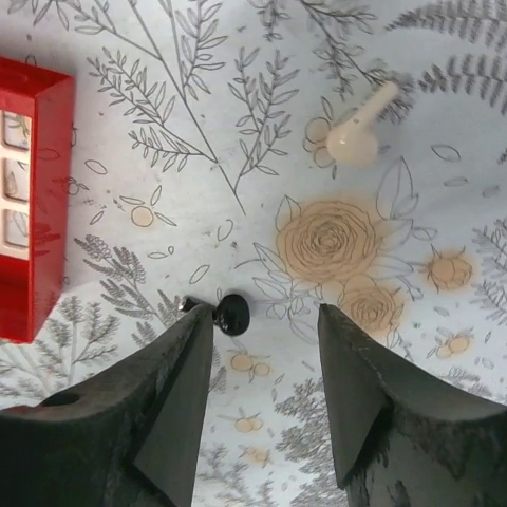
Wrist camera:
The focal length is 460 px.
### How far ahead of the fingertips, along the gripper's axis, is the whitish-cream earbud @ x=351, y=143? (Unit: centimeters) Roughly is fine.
5 cm along the approach axis.

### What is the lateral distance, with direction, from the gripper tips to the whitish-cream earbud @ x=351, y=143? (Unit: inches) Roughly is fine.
Something like 1 in to the right.

